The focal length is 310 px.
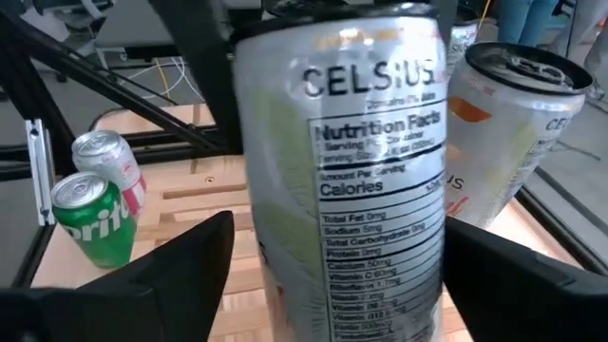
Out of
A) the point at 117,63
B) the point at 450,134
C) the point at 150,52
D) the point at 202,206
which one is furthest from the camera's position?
the point at 117,63

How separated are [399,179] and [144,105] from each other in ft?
1.638

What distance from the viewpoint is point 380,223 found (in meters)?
0.072

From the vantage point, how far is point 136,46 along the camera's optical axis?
0.780 m

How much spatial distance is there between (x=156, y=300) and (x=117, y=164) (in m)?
0.401

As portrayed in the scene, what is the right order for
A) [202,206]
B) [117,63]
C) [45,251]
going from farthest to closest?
[117,63]
[45,251]
[202,206]

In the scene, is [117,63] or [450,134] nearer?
[450,134]

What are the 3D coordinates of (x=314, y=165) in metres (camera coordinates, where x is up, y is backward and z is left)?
(0.001, -0.069, -0.001)

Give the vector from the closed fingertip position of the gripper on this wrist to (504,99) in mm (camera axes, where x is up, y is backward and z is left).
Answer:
(50, -24, -74)

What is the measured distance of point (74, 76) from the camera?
419mm

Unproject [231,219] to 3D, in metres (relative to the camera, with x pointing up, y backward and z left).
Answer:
(-0.016, -0.100, 0.026)

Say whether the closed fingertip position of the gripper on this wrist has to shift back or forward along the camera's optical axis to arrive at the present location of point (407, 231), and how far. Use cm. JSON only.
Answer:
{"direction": "back", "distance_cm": 3.4}

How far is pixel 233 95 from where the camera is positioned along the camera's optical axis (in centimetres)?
8.1

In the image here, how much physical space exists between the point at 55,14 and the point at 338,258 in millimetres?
2892

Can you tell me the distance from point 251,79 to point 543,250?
54.7 centimetres

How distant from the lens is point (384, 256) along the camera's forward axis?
7.4cm

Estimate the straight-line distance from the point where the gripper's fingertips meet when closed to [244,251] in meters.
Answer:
0.152

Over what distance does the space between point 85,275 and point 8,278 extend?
93 mm

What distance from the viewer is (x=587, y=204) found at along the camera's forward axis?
170.3cm

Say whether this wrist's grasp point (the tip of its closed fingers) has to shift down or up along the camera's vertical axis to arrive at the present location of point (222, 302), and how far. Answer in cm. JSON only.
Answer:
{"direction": "down", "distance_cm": 7.2}

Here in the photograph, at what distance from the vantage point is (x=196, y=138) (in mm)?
526

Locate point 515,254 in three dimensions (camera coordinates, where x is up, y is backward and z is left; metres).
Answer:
(-0.020, -0.073, -0.049)

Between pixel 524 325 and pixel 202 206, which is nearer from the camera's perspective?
pixel 524 325

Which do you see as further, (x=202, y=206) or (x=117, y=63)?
(x=117, y=63)

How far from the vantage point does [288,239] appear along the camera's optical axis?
7.8cm

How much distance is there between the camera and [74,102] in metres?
2.086

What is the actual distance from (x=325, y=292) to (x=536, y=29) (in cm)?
273.3
